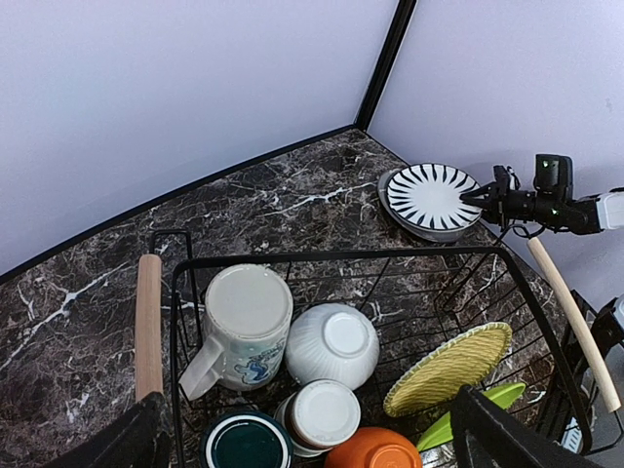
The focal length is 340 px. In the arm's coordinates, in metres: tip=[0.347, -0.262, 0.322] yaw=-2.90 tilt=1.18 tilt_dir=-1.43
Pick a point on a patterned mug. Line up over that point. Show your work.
Patterned mug: pixel (248, 317)
Going straight down, the gripper lands at: (255, 459)
Error right in the image ≈ -0.018 m
Error up in the image ≈ 0.108 m
Image right, in the arm's axes = (cos(yaw), sin(yaw)) = (cos(-2.90), sin(-2.90)) = (-0.971, -0.239)
Image up, in the arm's axes = (-sin(yaw), cos(yaw)) = (0.239, -0.971)
Move = error right × image right + error up × image up = -0.018 × (-0.971, -0.239) + 0.108 × (0.239, -0.971) = (0.043, -0.101) m
Goal = tip + move = (0.347, -0.262) + (0.043, -0.101) = (0.390, -0.363) m
Distance to move = √(0.043² + (-0.101)²) = 0.110 m
Lined up before the move (within 0.02 m)? 0.110 ≥ 0.02, so no
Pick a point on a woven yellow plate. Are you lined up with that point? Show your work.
Woven yellow plate: pixel (466, 358)
Going straight down, the gripper lands at: (255, 459)
Error right in the image ≈ 0.248 m
Error up in the image ≈ 0.110 m
Image right, in the arm's axes = (cos(yaw), sin(yaw)) = (cos(-2.90), sin(-2.90)) = (-0.971, -0.239)
Image up, in the arm's axes = (-sin(yaw), cos(yaw)) = (0.239, -0.971)
Move = error right × image right + error up × image up = 0.248 × (-0.971, -0.239) + 0.110 × (0.239, -0.971) = (-0.215, -0.166) m
Goal = tip + move = (0.347, -0.262) + (-0.215, -0.166) = (0.132, -0.428) m
Distance to move = √((-0.215)² + (-0.166)²) = 0.272 m
Lined up (within 0.02 m)? 0.272 ≥ 0.02, so no
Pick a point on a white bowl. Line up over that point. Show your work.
White bowl: pixel (332, 345)
Going straight down, the gripper lands at: (255, 459)
Error right in the image ≈ 0.077 m
Error up in the image ≈ 0.125 m
Image right, in the arm's axes = (cos(yaw), sin(yaw)) = (cos(-2.90), sin(-2.90)) = (-0.971, -0.239)
Image up, in the arm's axes = (-sin(yaw), cos(yaw)) = (0.239, -0.971)
Move = error right × image right + error up × image up = 0.077 × (-0.971, -0.239) + 0.125 × (0.239, -0.971) = (-0.045, -0.140) m
Goal = tip + move = (0.347, -0.262) + (-0.045, -0.140) = (0.302, -0.402) m
Distance to move = √((-0.045)² + (-0.140)²) = 0.147 m
Lined up before the move (within 0.02 m)? 0.147 ≥ 0.02, so no
